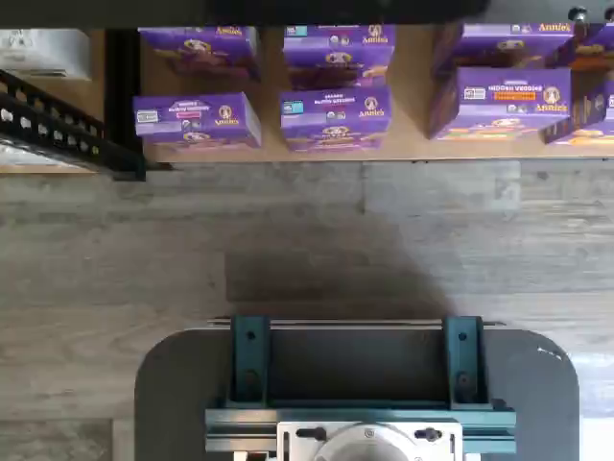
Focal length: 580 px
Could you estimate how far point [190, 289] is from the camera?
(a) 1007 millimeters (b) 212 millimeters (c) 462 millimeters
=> (a)
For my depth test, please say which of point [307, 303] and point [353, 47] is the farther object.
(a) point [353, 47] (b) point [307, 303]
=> (b)
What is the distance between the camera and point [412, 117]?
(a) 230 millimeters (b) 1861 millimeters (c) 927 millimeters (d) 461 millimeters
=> (c)
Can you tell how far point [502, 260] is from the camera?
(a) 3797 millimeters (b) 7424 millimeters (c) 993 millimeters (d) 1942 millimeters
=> (c)
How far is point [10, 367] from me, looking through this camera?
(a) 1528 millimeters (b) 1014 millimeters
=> (b)
